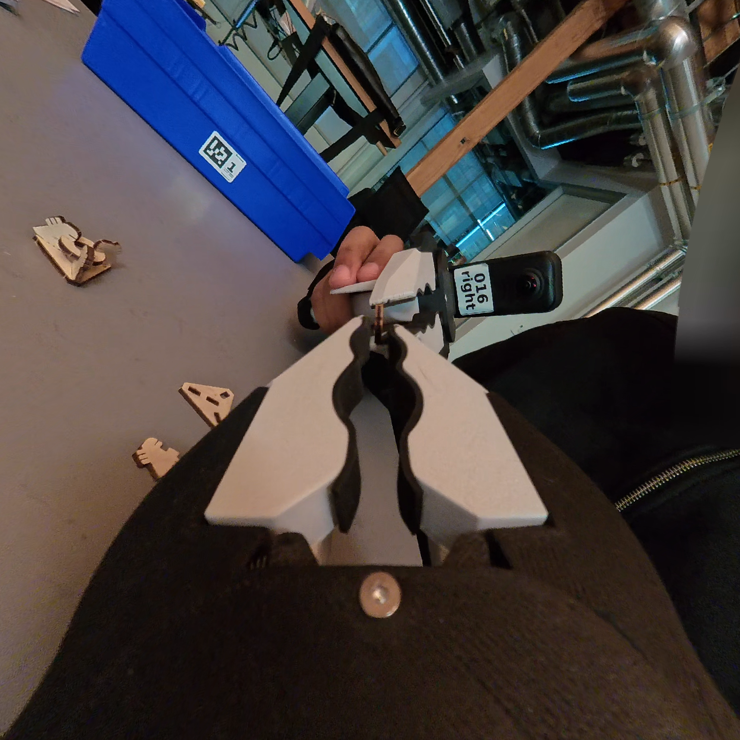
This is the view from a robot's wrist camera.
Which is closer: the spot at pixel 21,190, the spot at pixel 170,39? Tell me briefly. The spot at pixel 21,190, it seems.
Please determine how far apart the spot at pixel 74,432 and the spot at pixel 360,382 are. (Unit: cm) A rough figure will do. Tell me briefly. It comes to 10 cm.
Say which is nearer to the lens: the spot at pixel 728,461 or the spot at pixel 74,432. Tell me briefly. The spot at pixel 74,432 is the nearer one.
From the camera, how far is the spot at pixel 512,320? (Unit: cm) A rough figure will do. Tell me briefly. Estimated at 301 cm.
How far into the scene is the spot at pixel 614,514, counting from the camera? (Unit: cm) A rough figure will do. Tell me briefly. Approximately 6 cm.
